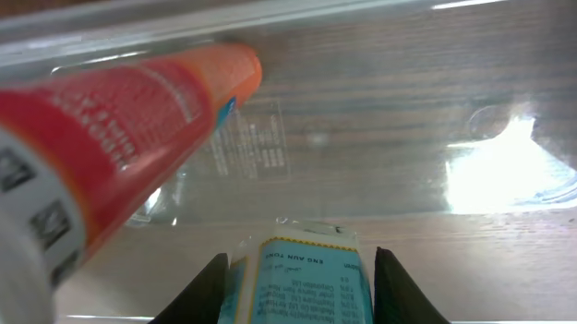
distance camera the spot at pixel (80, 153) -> 3.9 cm
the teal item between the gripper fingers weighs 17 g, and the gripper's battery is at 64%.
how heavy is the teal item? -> 17 g
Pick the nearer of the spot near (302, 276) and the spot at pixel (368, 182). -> The spot near (302, 276)
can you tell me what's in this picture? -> a close-up of black gripper fingers around a teal item with gold trim, with a red-orange container on the left and a shiny clear surface with a barcode over grey wood-look boards.
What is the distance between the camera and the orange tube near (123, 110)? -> 5.0 cm
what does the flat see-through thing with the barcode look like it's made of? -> clear plastic
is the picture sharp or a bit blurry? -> a bit blurry
